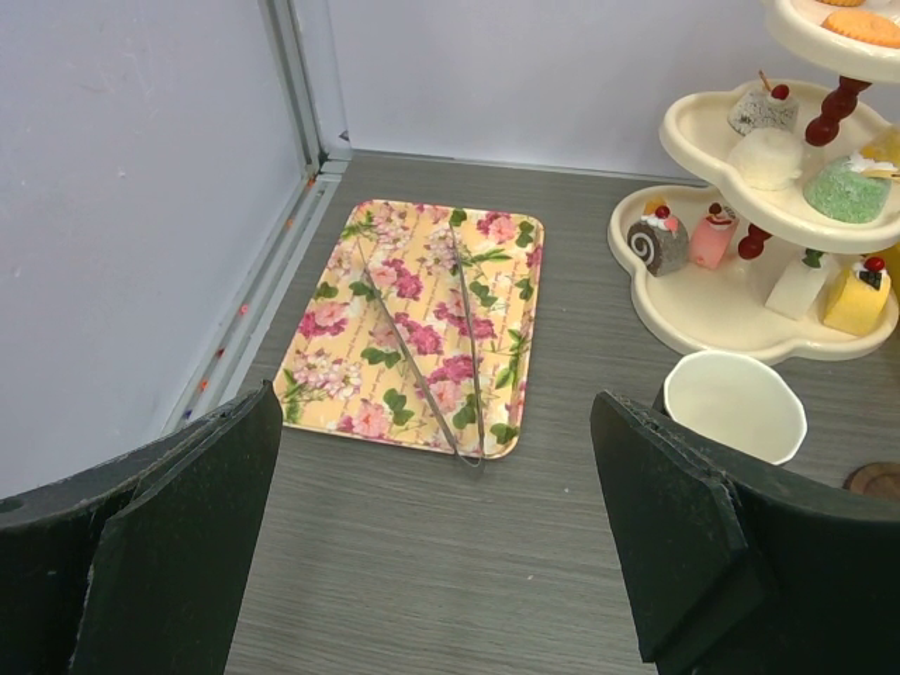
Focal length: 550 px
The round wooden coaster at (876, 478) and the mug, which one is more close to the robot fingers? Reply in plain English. The mug is the nearer one.
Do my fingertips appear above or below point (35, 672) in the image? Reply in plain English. In the image, the fingertips are above point (35, 672).
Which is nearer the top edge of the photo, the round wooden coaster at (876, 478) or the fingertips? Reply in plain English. The fingertips are closer to the top edge than the round wooden coaster at (876, 478).
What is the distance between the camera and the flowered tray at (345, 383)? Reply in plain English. Estimated at 0.483 metres.
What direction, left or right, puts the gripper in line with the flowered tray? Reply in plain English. Hmm, left.
